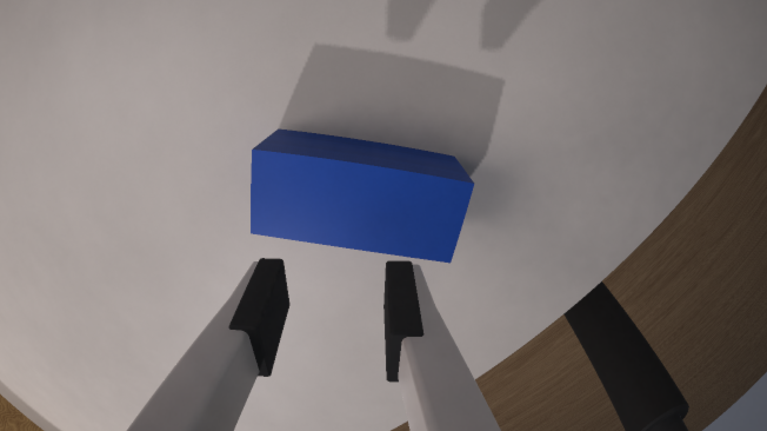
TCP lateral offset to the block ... right: 0.2 in
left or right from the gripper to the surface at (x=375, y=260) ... right
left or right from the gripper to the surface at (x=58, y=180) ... left
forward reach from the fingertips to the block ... 1.6 in
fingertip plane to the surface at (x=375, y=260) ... 3.1 in
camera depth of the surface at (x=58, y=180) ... 6.9 in
